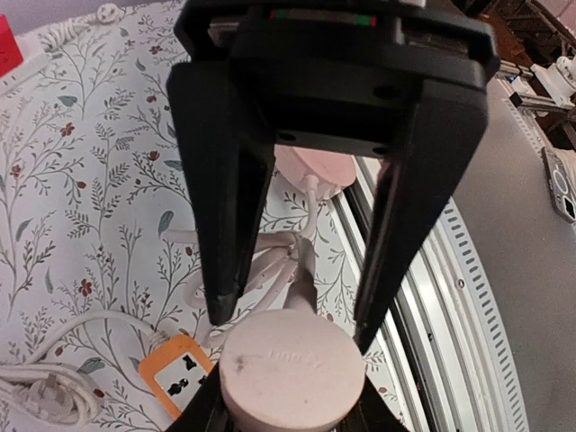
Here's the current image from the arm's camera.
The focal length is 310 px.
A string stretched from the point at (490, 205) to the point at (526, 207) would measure 10 centimeters.
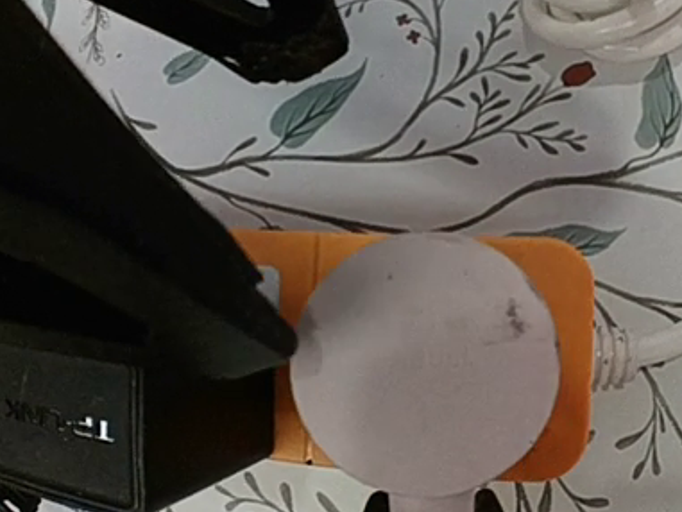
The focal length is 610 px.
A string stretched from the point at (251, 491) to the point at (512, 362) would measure 11 centimeters.
